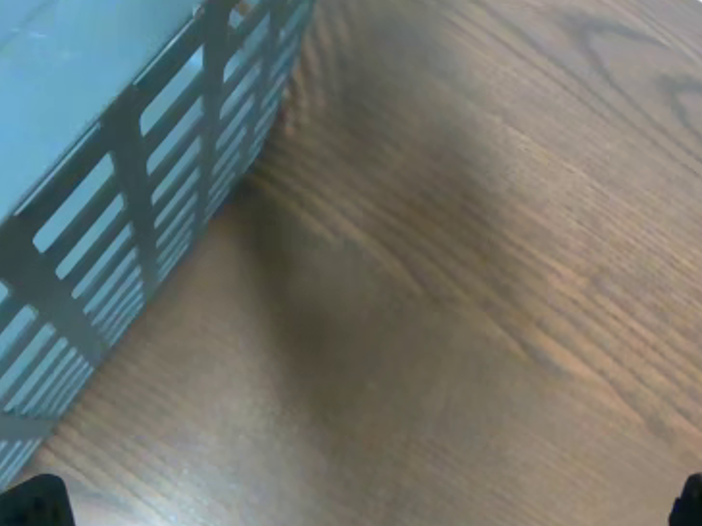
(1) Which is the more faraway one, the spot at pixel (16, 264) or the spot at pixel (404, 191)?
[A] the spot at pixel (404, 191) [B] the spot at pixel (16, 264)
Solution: A
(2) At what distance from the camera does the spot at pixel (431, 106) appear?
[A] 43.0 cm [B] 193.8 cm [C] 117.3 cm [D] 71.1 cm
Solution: A
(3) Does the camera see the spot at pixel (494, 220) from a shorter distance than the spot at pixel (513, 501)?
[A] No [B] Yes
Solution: A
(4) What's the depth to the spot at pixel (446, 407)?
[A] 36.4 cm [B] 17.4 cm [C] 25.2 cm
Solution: A
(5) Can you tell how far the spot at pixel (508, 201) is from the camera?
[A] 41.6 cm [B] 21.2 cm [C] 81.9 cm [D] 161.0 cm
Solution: A
